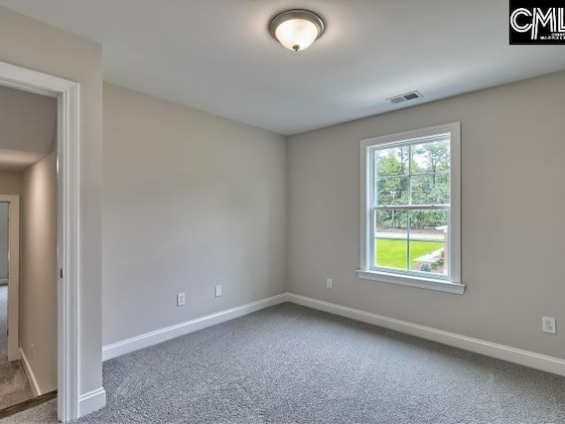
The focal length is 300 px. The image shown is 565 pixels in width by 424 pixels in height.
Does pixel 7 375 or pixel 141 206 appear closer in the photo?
pixel 141 206

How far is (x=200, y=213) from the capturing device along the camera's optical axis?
11.0 ft

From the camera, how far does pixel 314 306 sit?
4.08m

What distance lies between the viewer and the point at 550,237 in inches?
97.8

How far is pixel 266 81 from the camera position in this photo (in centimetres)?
264

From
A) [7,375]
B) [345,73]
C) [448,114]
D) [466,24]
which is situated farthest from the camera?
[7,375]

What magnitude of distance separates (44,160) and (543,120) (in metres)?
4.49

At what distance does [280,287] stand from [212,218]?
153 centimetres

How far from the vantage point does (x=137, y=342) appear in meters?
2.78

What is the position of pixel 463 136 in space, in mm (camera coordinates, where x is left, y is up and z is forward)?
(-1716, 718, 2898)

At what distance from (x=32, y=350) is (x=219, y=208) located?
107 inches

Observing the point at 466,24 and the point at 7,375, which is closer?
the point at 466,24

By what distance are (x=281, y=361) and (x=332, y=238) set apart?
5.75ft

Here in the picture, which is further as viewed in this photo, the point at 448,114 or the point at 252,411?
the point at 448,114

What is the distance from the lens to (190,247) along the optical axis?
3244mm

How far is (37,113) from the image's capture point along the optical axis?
2393 mm

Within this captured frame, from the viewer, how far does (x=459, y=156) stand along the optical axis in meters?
2.92

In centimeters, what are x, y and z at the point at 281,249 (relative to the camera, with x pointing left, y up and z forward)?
(2, -55, 436)

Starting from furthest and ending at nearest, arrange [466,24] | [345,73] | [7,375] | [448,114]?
1. [7,375]
2. [448,114]
3. [345,73]
4. [466,24]

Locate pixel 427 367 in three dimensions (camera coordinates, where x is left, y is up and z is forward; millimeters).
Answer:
(-1199, -1292, 2520)

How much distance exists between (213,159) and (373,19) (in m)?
2.22

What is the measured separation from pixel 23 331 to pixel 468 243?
5417mm

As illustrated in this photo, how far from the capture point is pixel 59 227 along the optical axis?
1.83 meters
